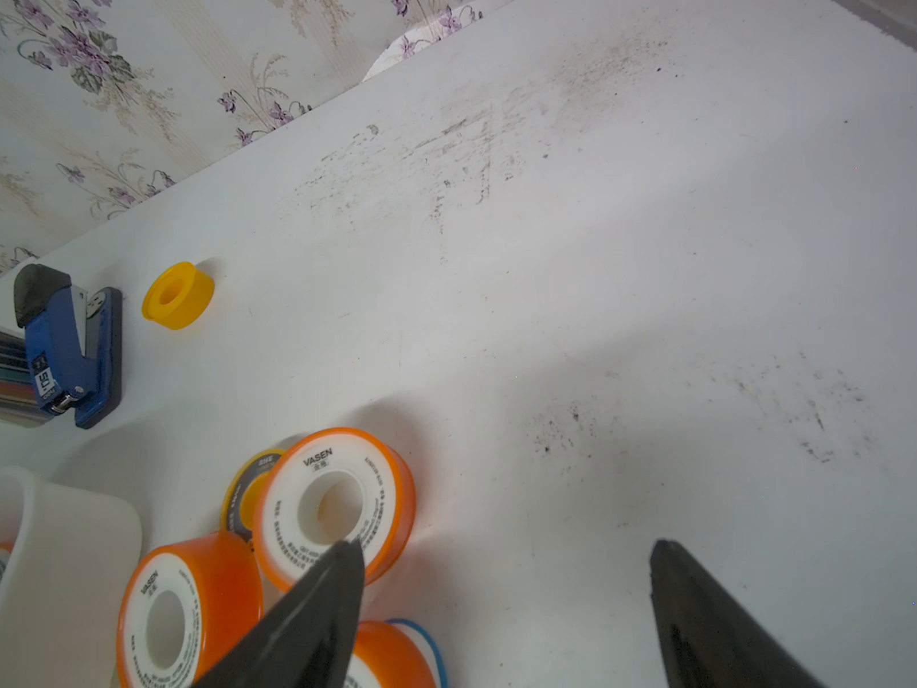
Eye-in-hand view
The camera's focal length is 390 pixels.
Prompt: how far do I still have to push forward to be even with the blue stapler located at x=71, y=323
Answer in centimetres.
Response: Still 23.8 centimetres.

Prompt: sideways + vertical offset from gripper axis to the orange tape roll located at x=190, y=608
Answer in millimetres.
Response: Shift 142 millimetres to the left and 93 millimetres down.

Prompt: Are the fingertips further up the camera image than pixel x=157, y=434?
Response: No.

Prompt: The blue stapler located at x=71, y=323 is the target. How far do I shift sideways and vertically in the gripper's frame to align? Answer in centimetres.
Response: The in-plane displacement from the gripper axis to the blue stapler located at x=71, y=323 amounts to 37.0 centimetres to the left and 4.7 centimetres down.

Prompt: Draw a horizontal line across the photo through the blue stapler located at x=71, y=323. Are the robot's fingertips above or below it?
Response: The robot's fingertips appear below the blue stapler located at x=71, y=323 in the photo.

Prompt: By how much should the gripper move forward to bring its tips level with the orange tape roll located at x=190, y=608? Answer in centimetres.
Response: Estimated 4.4 centimetres.

